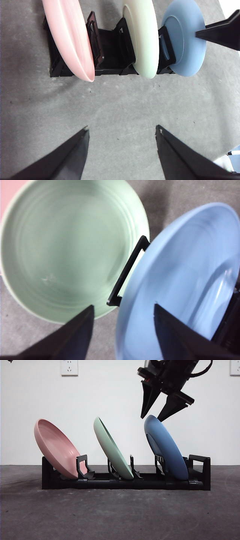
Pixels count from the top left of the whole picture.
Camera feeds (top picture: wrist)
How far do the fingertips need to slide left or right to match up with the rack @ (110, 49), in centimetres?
left 3.1 centimetres
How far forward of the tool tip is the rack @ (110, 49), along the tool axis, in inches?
~12.7 inches
